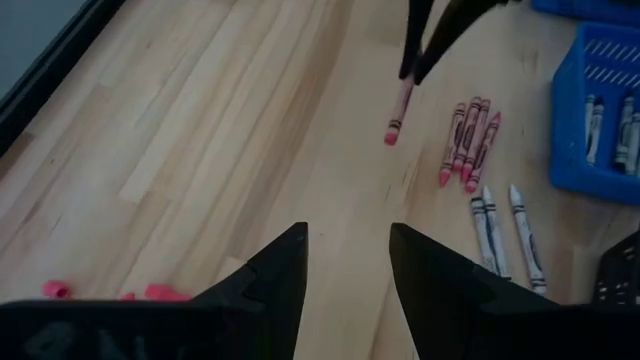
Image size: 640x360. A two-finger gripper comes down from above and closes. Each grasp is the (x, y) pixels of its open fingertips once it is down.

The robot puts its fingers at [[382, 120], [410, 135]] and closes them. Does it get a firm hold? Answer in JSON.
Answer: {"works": true}

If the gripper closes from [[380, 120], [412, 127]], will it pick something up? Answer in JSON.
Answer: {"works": true}

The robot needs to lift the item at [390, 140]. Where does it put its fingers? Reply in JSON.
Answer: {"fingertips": [[379, 120], [412, 130]]}

